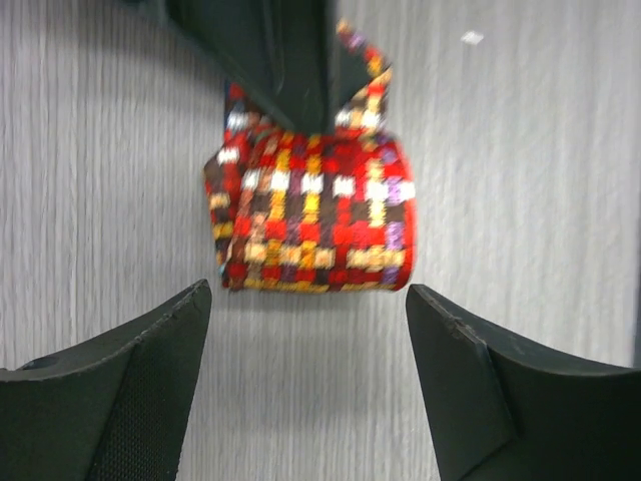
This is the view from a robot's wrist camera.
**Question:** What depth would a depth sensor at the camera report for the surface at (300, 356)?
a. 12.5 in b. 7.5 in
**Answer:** b.

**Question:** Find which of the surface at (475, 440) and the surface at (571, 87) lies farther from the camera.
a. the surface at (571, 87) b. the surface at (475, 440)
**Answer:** a.

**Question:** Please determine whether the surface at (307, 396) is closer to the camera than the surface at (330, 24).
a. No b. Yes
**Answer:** a.

